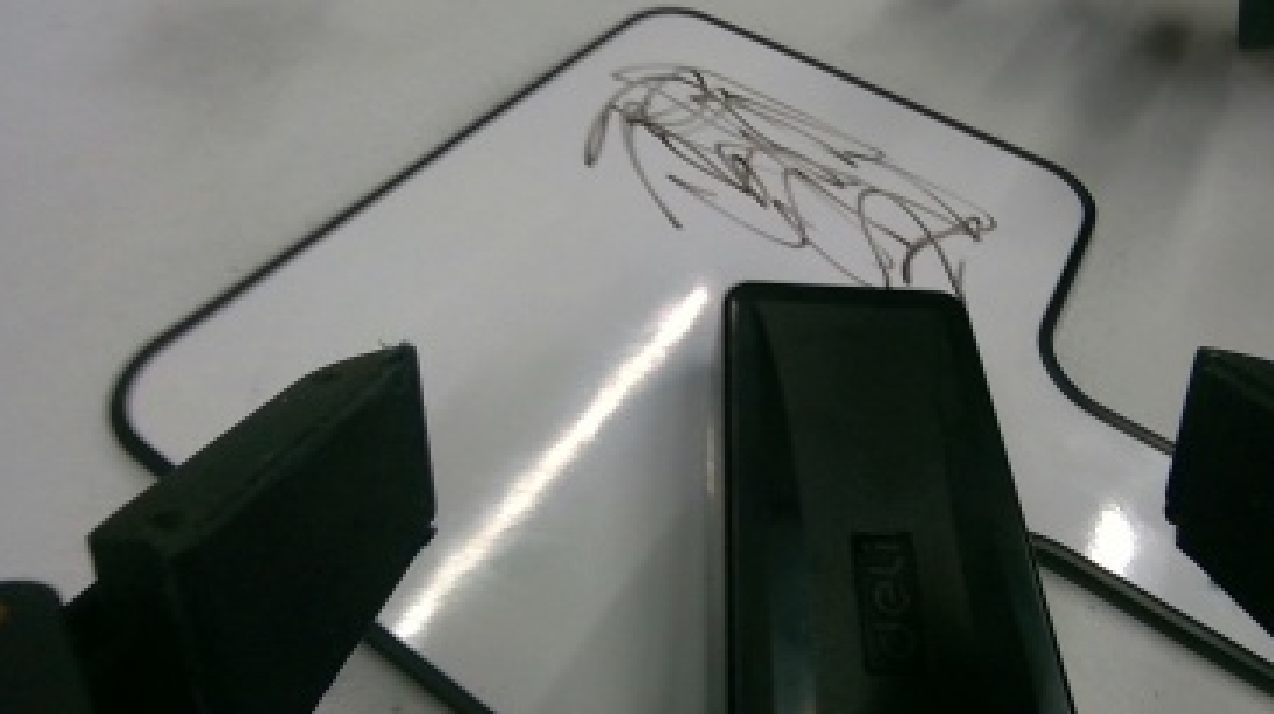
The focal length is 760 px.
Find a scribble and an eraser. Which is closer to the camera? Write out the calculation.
Scribble: at (778, 166), depth: about 21.6 cm
Eraser: at (883, 495), depth: about 12.2 cm
Comparison: 12.2 < 21.6
Closer to the camera: eraser
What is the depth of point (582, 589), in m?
0.137
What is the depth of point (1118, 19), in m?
0.305
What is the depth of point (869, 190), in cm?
21.4
